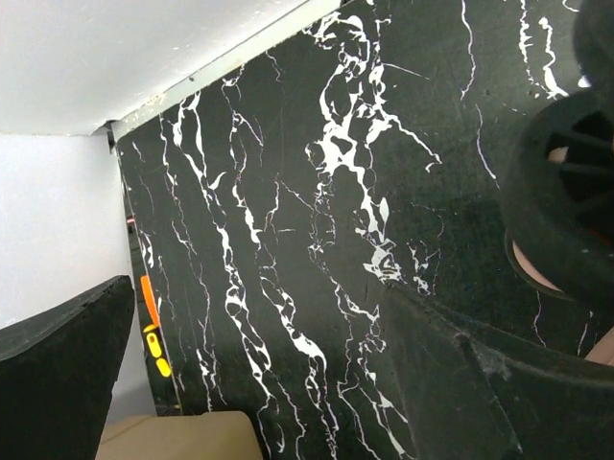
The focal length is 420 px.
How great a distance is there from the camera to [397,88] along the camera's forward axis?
271 mm

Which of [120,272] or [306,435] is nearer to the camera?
[306,435]

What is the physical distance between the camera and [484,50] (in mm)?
244

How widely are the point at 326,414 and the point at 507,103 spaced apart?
9.97 inches

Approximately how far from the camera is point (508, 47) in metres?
0.24

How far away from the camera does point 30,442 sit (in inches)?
3.05

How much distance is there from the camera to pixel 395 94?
0.891ft

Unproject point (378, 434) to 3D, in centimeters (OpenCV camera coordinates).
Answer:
(5.2, 15.1, 31.0)

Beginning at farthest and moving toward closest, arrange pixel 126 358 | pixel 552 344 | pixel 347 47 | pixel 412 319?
pixel 126 358
pixel 347 47
pixel 552 344
pixel 412 319

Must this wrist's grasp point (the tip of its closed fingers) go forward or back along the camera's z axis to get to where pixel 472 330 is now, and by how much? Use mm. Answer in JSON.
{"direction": "back", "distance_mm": 50}

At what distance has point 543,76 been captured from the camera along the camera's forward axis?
232 mm

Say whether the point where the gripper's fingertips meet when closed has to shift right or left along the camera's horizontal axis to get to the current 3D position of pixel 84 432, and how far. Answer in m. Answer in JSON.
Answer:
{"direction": "left", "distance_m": 0.040}

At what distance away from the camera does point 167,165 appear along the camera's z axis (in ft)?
1.26

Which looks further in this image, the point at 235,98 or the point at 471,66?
the point at 235,98

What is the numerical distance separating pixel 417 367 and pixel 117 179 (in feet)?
1.51

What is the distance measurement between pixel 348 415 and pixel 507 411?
10.53 inches

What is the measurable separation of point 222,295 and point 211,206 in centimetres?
8.1

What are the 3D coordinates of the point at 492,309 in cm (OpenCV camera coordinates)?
(11.0, 4.8, 26.0)

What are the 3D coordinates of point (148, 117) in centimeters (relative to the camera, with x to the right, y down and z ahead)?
(-15.7, -11.1, 39.5)

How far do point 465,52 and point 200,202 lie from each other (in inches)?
9.27

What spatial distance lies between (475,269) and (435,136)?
85mm

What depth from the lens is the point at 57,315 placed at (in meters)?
0.10

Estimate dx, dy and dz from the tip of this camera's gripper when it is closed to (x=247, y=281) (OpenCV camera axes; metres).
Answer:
(-0.034, 0.025, 0.206)

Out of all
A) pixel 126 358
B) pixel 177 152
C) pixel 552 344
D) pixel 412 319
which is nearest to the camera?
pixel 412 319

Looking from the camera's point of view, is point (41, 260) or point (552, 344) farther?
point (41, 260)

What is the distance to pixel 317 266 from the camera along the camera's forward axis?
317 millimetres

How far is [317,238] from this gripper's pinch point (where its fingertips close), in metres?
0.17
